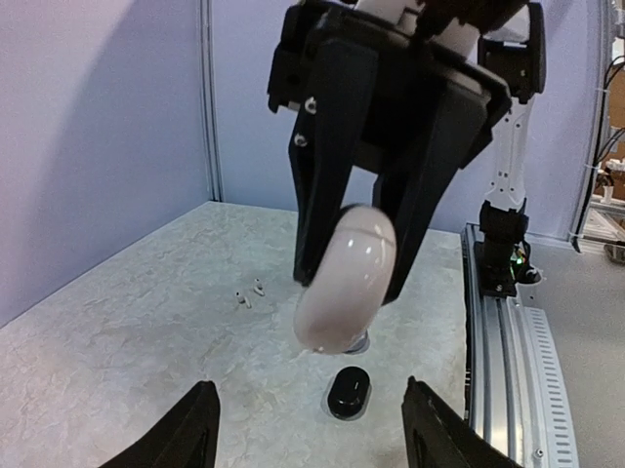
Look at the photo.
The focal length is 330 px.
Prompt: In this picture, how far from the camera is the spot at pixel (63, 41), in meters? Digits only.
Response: 0.449

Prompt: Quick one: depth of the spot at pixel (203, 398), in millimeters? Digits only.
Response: 86

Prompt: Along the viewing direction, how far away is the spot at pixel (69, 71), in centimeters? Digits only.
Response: 48.3

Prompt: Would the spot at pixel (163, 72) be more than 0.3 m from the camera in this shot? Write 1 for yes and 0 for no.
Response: 1

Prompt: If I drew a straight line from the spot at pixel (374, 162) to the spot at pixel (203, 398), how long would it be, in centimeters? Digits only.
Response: 11.8

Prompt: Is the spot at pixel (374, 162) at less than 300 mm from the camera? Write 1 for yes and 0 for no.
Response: 1

